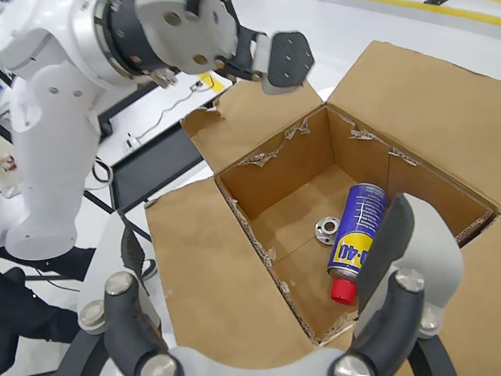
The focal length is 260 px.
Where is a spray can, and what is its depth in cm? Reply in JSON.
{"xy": [367, 201], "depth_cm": 42.7}
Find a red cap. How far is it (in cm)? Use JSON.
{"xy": [342, 289], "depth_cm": 37.5}
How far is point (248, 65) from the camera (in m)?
0.227
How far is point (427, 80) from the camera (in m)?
0.353
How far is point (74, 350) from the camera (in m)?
0.072
